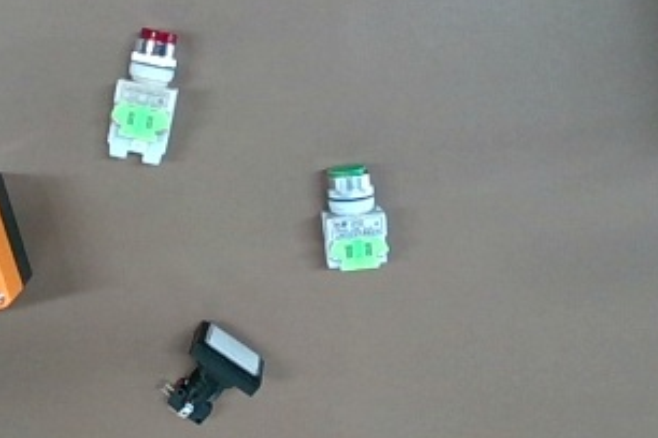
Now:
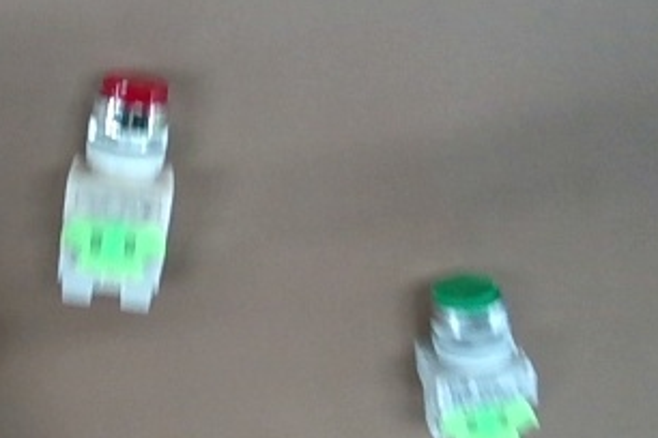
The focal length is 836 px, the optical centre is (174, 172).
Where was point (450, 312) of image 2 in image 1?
[337, 179]
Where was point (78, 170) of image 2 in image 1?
[123, 79]
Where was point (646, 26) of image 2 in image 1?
[453, 19]
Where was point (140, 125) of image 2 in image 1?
[161, 53]
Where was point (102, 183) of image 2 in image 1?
[136, 83]
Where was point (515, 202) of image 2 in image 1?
[380, 122]
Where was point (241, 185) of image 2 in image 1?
[218, 101]
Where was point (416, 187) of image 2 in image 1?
[320, 109]
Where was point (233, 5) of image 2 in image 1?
out of view
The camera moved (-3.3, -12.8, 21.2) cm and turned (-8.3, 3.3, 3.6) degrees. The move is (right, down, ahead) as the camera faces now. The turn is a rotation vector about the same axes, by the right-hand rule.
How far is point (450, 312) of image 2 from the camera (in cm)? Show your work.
Match in image 1: (337, 179)
Lens distortion: small
With the camera's turn undone = (337, 179) rotated by (8.3, -3.3, -3.6) degrees = (285, 49)
Shift in y = 49 - 312 = -263 px
Pixels from centre = 49 - 172 = -123 px
Depth = (focal length * move down - pixels from centre * move ahead) / shift = (836 * (-12.8) - (-123) * 21.2) / (-263) = (-10700.8 - (-2607.6)) / (-263) = -8093.2 / (-263) = 30.8 cm
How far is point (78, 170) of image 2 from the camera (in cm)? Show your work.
Match in image 1: (123, 79)
Lens distortion: small
With the camera's turn undone = (123, 79) rotated by (8.3, -3.3, -3.6) degrees = (63, -42)
Shift in y = -42 - 170 = -212 px
Pixels from centre = -42 - 172 = -214 px
Depth = (focal length * move down - pixels from centre * move ahead) / shift = (836 * (-12.8) - (-214) * 21.2) / (-212) = (-10700.8 - (-4536.8)) / (-212) = -6164 / (-212) = 29.1 cm
